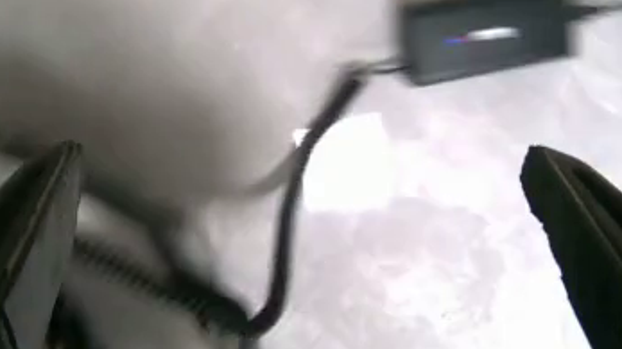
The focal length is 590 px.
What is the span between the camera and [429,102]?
752 mm

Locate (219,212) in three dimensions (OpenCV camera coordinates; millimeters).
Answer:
(-120, 49, 759)

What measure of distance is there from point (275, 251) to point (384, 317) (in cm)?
17.9

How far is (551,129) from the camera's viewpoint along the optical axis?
78.0 cm

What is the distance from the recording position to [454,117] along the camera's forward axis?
29.95 inches

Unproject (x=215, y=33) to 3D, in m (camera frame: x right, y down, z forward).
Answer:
(-0.115, -0.170, 0.696)

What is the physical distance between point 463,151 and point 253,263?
0.311m

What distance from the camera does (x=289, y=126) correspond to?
29.23 inches

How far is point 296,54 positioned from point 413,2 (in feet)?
0.503

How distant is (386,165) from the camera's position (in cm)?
76.8

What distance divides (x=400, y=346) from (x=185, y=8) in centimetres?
53.5

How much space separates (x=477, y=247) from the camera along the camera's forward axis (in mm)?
808

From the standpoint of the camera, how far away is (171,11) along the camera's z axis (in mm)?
682

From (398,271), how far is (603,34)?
0.398 metres

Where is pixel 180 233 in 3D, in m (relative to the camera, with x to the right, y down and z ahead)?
(-0.173, 0.078, 0.760)

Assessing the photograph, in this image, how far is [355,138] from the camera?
0.768 meters

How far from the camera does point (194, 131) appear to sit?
0.726m

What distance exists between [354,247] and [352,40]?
271mm
